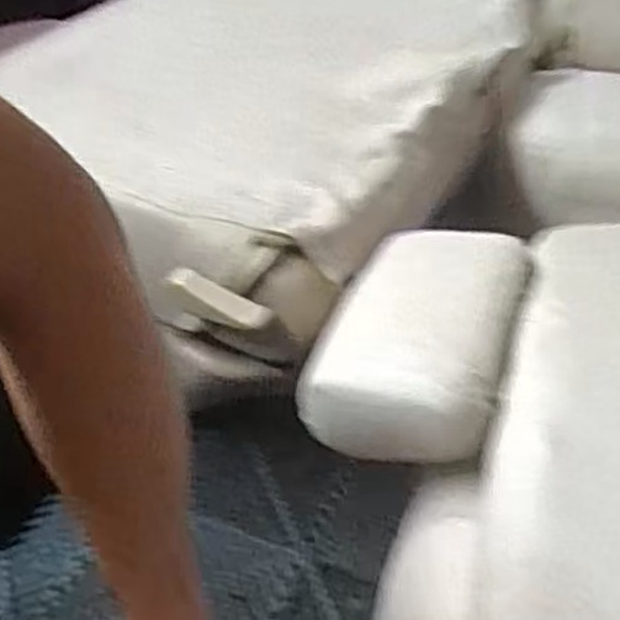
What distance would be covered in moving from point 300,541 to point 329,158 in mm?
415

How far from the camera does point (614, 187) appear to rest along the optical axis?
1039 mm

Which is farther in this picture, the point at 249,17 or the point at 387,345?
the point at 249,17

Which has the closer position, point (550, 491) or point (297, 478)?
point (550, 491)

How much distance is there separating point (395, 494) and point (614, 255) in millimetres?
320

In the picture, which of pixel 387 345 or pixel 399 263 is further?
pixel 399 263

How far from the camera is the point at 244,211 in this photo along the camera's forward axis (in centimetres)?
79.3

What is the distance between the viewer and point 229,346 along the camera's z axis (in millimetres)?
836

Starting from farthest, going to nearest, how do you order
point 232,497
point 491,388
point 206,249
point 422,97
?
point 422,97, point 232,497, point 206,249, point 491,388

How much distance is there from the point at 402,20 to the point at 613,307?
2.715ft

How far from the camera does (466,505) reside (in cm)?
66.2

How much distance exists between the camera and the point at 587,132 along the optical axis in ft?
3.448

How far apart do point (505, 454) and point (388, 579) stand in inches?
5.49

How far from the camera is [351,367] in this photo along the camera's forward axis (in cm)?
67.6

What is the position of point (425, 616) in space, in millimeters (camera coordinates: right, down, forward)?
(84, 222, 608)

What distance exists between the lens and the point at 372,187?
84.9 centimetres

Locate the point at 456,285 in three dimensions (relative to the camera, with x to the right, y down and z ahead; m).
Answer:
(0.134, -0.023, 0.748)

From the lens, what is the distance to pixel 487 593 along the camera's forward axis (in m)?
0.514

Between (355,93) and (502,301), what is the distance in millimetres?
381

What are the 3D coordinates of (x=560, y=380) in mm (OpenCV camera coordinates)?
(198, 55, 651)

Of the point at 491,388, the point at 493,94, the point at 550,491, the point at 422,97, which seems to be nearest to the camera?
the point at 550,491

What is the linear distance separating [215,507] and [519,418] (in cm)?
36.9

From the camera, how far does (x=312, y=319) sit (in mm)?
762
